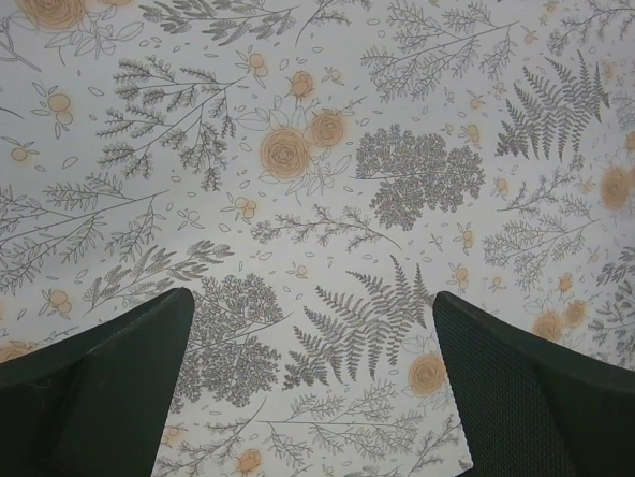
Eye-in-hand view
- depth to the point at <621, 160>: 451 millimeters
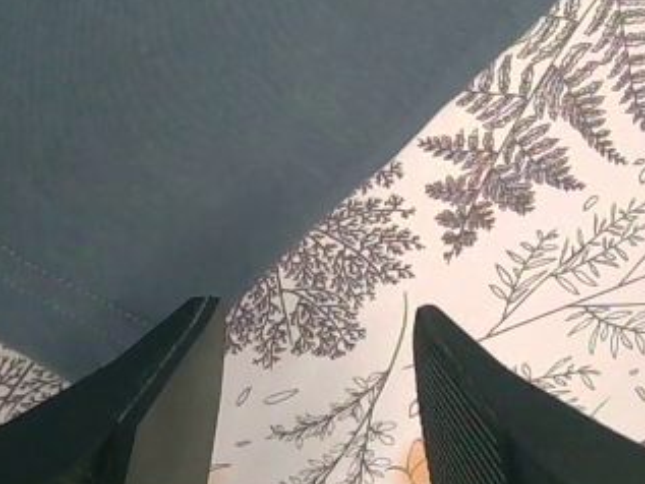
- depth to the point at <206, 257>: 187 millimeters
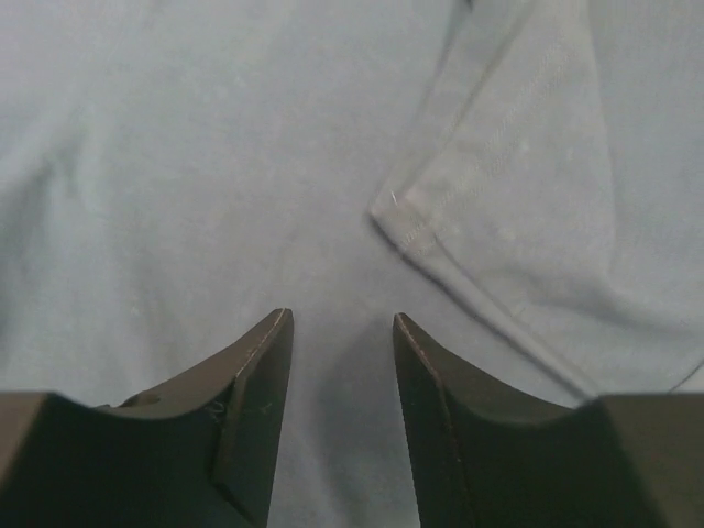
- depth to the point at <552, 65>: 167 millimeters
